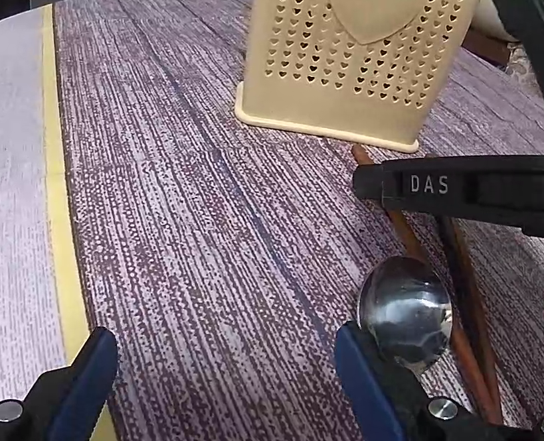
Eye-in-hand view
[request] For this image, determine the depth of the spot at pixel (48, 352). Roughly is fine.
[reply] 13 cm
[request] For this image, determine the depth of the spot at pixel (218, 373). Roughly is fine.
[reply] 14 cm
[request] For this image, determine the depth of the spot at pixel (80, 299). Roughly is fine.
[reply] 15 cm
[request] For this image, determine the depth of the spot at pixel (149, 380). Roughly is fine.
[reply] 13 cm
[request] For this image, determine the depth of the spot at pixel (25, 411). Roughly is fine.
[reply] 7 cm
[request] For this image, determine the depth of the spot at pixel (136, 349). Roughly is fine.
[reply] 14 cm
